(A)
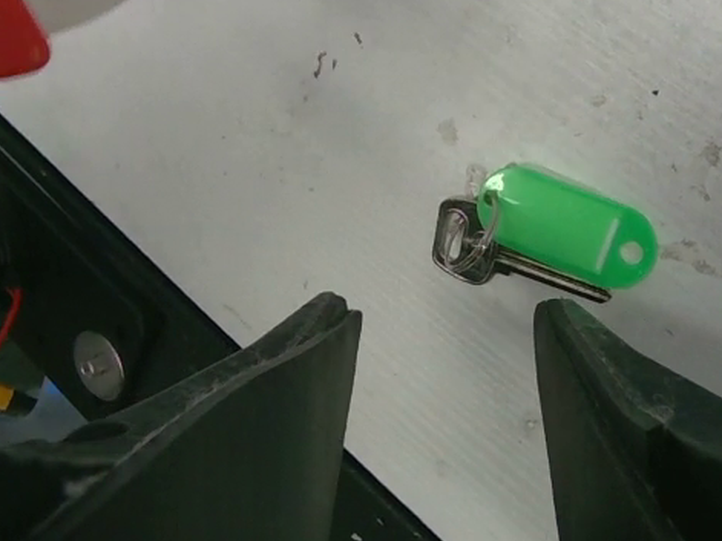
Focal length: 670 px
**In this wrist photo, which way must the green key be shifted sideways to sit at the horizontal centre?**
left

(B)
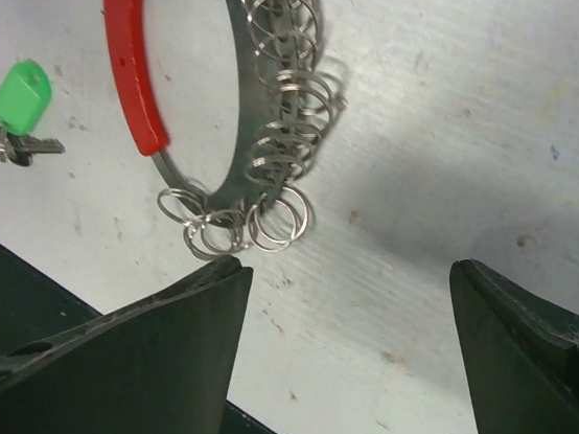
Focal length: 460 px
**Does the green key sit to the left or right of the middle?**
left

